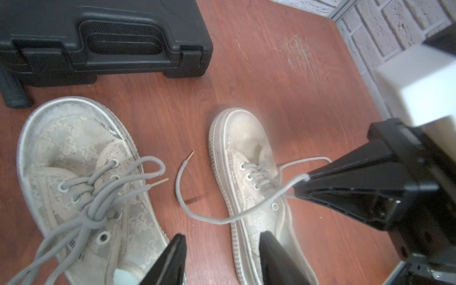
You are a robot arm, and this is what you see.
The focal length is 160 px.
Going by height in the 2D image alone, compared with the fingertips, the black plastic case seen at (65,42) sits higher.
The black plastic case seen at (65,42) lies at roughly 16.0 centimeters from the camera.
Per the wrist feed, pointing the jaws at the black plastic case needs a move up.
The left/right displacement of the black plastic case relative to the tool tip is 15.9 centimeters to the left.
